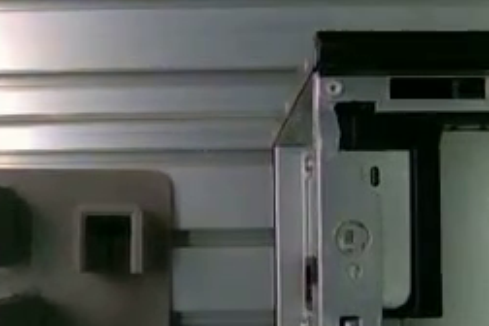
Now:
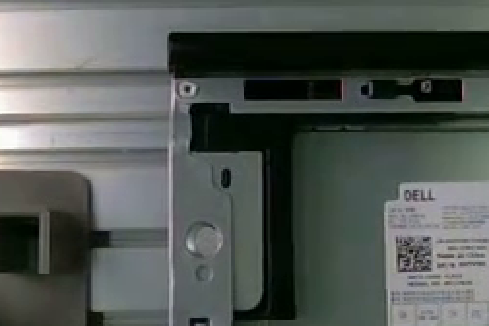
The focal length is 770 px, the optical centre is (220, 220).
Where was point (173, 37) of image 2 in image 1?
[323, 36]
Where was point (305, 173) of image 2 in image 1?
[445, 172]
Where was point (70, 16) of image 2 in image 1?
[151, 15]
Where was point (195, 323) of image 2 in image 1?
[345, 320]
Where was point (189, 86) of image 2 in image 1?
[334, 85]
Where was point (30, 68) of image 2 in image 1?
[110, 68]
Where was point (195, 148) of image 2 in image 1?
[343, 146]
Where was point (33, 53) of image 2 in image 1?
[114, 52]
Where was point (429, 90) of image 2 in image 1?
out of view
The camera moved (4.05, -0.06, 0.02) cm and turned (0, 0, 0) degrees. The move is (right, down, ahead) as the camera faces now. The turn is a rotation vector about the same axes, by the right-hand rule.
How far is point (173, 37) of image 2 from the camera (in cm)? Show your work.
In image 1: (323, 36)
Lens distortion: small
Without the rotation = (323, 36) rotated by (0, 0, 0) degrees = (323, 36)
Shift in x = 323 - 173 = 150 px
Pixels from centre = 323 - 220 = 103 px
Depth = (focal length · move right - pixels from centre · move ahead) / shift = (770 · 4.05 - 103 · 0.02) / 150 = (3118.5 - 2.06) / 150 = 3116.44 / 150 = 20.8 cm
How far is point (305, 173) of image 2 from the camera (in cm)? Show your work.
In image 1: (445, 172)
Lens distortion: small
Without the rotation = (445, 172) rotated by (0, 0, 0) degrees = (445, 172)
Shift in x = 445 - 305 = 140 px
Pixels from centre = 445 - 220 = 225 px
Depth = (focal length · move right - pixels from centre · move ahead) / shift = (770 · 4.05 - 225 · 0.02) / 140 = (3118.5 - 4.5) / 140 = 3114 / 140 = 22.2 cm
